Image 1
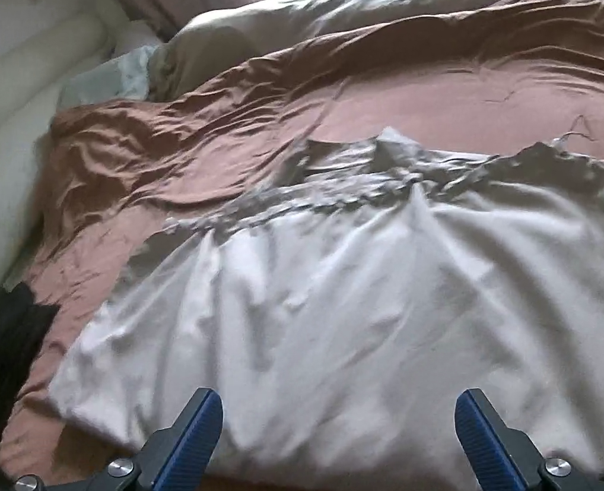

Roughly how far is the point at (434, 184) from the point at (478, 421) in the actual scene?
319 mm

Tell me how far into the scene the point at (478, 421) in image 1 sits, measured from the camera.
85 mm

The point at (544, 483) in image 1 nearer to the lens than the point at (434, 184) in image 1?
yes

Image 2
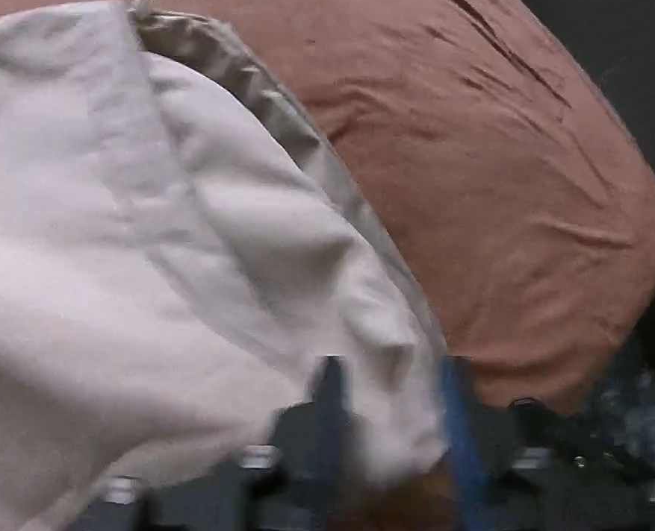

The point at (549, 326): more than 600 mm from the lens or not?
no

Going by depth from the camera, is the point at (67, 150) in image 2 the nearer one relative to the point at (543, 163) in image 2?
yes

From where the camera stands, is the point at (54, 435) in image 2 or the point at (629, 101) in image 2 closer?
the point at (54, 435) in image 2

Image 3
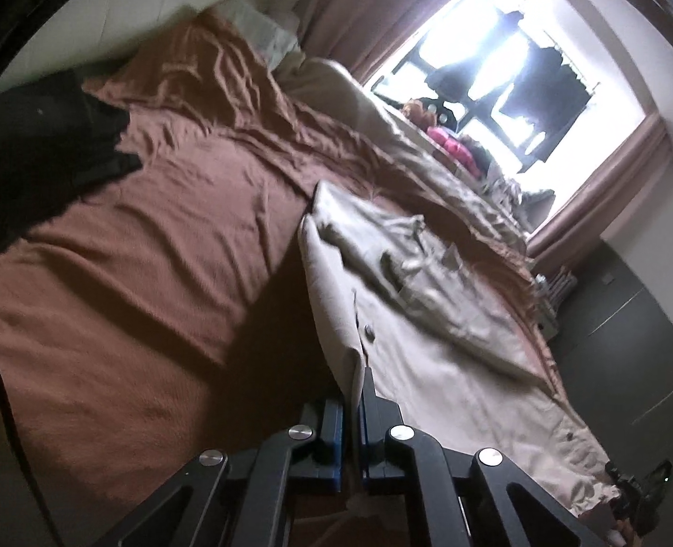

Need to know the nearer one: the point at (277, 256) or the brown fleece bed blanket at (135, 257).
the brown fleece bed blanket at (135, 257)

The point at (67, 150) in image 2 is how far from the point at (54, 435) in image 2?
123 mm

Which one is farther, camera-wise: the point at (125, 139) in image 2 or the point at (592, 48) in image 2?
the point at (592, 48) in image 2

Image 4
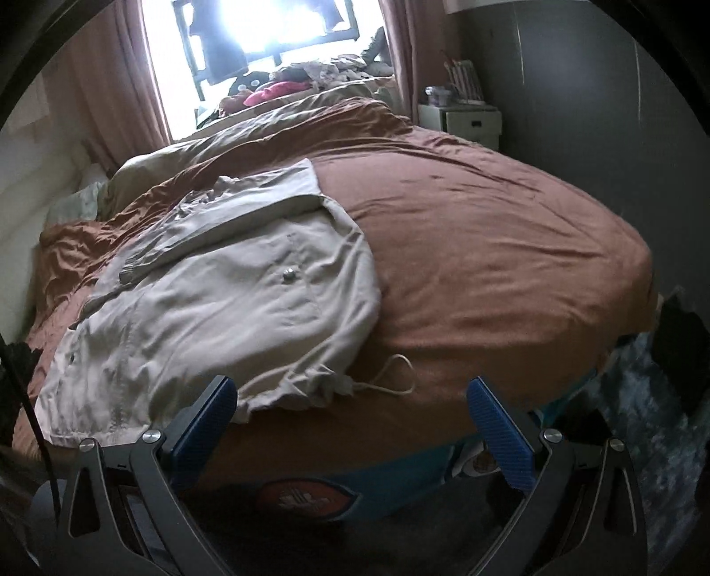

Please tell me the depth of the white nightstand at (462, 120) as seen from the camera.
1177 mm

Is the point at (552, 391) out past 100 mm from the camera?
yes

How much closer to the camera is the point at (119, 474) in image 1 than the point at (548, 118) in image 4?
893 mm

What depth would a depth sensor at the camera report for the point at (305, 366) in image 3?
261 mm

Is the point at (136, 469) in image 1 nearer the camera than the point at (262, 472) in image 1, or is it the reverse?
the point at (136, 469) in image 1

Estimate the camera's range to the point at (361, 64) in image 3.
1266 mm

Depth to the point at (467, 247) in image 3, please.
918 mm

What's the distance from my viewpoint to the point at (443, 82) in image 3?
1571 mm

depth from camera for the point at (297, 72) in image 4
1305 mm

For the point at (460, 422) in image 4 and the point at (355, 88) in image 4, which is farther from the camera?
the point at (355, 88) in image 4

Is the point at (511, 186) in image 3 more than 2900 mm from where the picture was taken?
no

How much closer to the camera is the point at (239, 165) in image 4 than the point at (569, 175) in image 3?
876 mm

